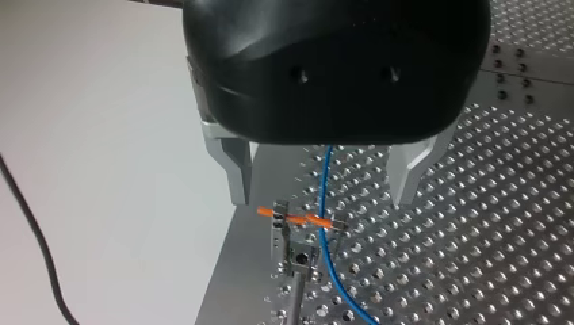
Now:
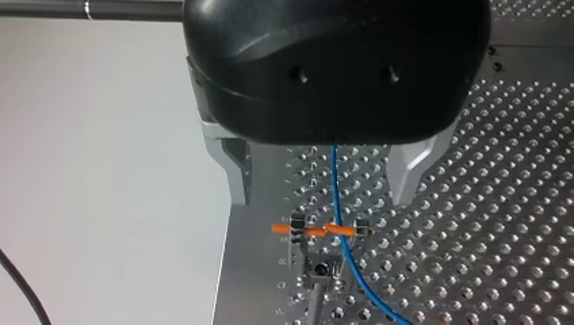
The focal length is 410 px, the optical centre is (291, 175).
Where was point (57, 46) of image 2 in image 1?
[109, 24]
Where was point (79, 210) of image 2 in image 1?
[102, 176]
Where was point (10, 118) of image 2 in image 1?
[55, 84]
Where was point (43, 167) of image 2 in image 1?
[78, 132]
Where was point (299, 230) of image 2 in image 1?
[281, 215]
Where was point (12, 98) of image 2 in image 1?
[61, 65]
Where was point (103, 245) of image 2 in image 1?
[118, 212]
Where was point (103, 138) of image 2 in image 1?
[136, 114]
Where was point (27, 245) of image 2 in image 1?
[51, 201]
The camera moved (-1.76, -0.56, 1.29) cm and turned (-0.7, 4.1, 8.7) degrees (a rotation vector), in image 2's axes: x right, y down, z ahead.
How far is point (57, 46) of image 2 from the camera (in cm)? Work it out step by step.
Same point in image 1: (109, 24)
Lens distortion: small
Corrected for the turn = (109, 24) rotated by (0.7, -4.1, -8.7) degrees = (49, 45)
Disparity in x = 49 - 57 = -8 px, too small to triangulate
Depth by eye ≈ 53.9 cm
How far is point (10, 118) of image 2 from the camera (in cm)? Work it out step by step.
Same point in image 1: (55, 84)
Lens distortion: small
Corrected for the turn = (55, 84) rotated by (0.7, -4.1, -8.7) degrees = (1, 115)
Disparity in x = 1 - 10 = -9 px, too small to triangulate
Depth by eye ≈ 45.7 cm
